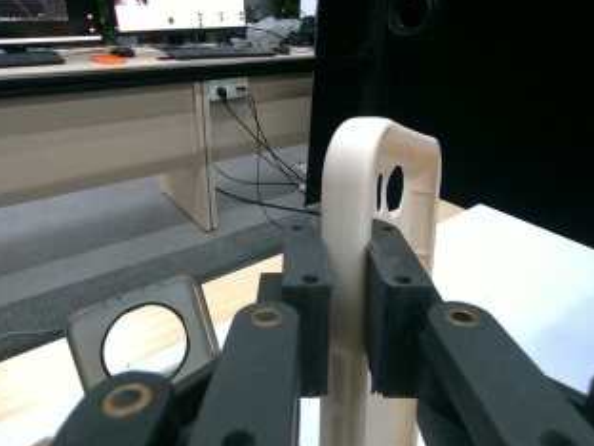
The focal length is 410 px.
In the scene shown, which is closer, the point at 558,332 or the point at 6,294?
the point at 558,332

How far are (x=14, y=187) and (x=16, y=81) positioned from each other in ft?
2.106

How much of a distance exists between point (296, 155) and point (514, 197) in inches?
42.43

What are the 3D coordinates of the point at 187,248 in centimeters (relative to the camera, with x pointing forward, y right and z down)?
(181.2, -47.9, 11.3)

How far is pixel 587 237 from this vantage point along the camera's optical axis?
1113 millimetres

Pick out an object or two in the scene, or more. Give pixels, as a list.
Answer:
- case (377, 174)

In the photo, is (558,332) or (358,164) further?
(558,332)

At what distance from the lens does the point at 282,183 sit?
2.400 metres

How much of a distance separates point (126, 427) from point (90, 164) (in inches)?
64.50

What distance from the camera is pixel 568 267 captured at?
0.538 metres

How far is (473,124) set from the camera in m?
1.284

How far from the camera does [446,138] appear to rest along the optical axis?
53.79 inches

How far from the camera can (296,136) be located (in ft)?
6.417

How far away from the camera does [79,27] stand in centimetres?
161.1

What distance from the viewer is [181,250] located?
1.790 m

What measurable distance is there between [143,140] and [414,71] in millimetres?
1017

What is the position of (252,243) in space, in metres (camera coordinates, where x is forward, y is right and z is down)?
(1.864, -0.201, 0.090)

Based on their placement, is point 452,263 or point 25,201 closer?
point 452,263
